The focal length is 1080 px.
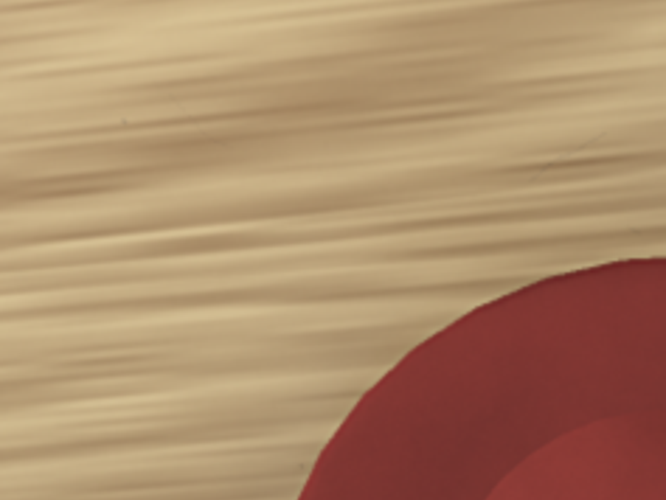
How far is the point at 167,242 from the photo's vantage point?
0.278m

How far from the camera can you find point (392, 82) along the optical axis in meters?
0.260

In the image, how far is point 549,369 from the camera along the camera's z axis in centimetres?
25.7

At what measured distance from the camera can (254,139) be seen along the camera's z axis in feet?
0.879

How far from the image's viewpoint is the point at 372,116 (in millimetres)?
262

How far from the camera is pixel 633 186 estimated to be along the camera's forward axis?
256 millimetres
